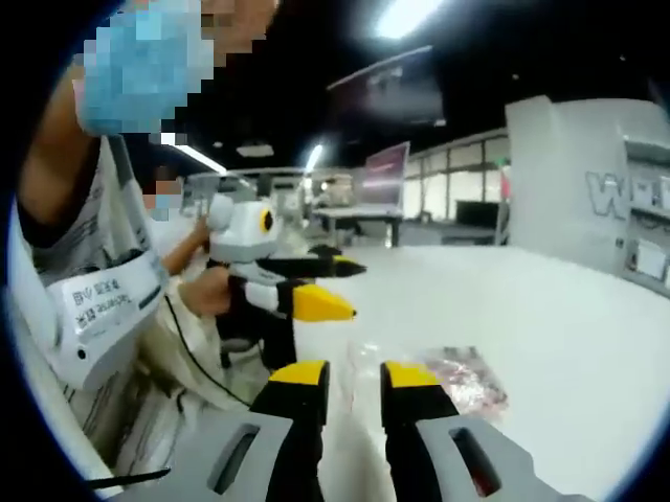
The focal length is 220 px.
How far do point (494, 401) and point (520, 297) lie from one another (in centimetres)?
29.9

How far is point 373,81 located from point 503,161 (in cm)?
341.6

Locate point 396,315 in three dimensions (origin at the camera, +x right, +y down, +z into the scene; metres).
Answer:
(0.062, 0.073, 0.283)

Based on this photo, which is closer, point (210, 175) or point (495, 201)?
point (495, 201)

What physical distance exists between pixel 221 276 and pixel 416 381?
21.6cm

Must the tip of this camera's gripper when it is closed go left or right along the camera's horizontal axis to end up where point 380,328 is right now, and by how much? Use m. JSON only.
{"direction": "right", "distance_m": 0.026}

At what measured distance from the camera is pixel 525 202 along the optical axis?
2.053 meters

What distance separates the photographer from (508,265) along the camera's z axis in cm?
58.5

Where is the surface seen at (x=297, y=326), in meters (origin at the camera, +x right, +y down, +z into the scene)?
(-0.060, 0.078, 0.247)

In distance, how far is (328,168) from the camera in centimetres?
523.3

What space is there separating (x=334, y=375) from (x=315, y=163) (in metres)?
5.806

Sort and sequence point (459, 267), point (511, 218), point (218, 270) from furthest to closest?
point (511, 218), point (459, 267), point (218, 270)

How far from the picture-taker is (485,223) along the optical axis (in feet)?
9.456

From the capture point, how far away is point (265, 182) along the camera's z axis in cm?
333.7

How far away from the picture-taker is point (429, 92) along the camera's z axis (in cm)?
54.7

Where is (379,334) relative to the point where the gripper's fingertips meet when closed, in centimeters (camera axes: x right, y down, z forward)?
(2.3, 2.7, 10.9)

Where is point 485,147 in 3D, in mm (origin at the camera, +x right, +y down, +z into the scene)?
(2467, -2040, 3088)

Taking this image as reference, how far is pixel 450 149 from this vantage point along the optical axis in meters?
3.872

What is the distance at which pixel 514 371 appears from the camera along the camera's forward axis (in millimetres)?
148

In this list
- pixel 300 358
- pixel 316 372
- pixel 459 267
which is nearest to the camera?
pixel 316 372

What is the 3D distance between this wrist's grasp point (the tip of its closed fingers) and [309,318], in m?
0.074

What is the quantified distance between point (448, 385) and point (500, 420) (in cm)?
5.5

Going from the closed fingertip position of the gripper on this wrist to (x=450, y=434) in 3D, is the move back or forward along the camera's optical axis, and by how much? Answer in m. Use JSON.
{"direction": "back", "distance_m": 0.080}

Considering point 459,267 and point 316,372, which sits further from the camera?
point 459,267

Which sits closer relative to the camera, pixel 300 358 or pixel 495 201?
pixel 300 358

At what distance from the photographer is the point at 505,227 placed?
2311mm

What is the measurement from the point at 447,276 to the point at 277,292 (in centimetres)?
39.2
